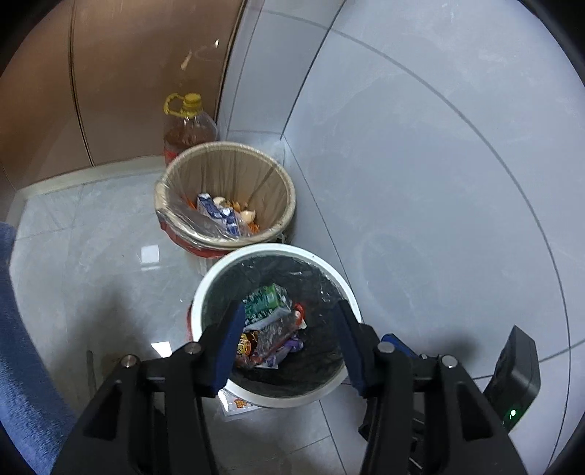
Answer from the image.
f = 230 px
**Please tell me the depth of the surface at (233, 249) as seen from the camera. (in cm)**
36.3 centimetres

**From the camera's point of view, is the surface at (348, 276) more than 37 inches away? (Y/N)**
N

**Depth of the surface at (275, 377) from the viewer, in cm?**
34.6 centimetres

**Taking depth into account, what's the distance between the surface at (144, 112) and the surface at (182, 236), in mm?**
456 millimetres

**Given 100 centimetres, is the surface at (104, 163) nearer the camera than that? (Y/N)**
Y

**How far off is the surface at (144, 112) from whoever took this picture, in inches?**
18.1 inches

